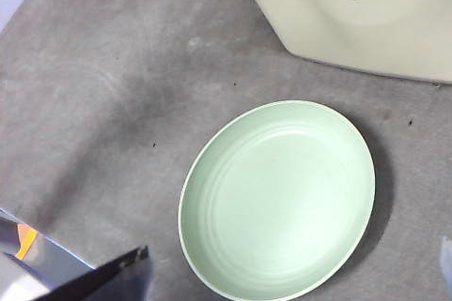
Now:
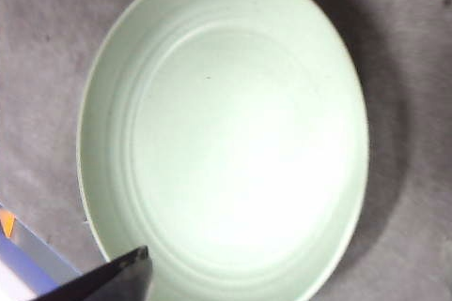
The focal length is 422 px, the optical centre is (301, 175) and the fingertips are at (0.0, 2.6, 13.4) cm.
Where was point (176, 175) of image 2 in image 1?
[244, 217]
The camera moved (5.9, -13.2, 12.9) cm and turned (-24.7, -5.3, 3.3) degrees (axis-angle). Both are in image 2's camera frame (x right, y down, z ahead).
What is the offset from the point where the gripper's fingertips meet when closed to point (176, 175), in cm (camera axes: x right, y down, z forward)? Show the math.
Match in image 1: (244, 217)
Lens distortion: small
With the camera's turn undone = (244, 217) rotated by (24.7, 5.3, -3.3) degrees = (279, 32)
Shift in y = 32 - 175 = -143 px
Pixels from centre = 32 - 175 = -143 px
Depth = (focal length * move down - pixels from centre * move ahead) / shift = (422 * (-13.2) - (-143) * 12.9) / (-143) = (-5570.4 - (-1844.7)) / (-143) = -3725.7 / (-143) = 26.1 cm
Right of the camera = (x - centre x) * depth / focal length = (176 - 301) * 26.1 / 422 = -7.7 cm
Down from the camera = (y - centre y) * depth / focal length = (175 - 175) * 26.1 / 422 = 0.0 cm
Offset = (right, down, depth) - fingertips = (-7.7, 0.0, 26.1) - (0.0, 2.6, 13.4) = (-7.7, -2.6, 12.7) cm
If I closed now, would that point be between the fingertips? no
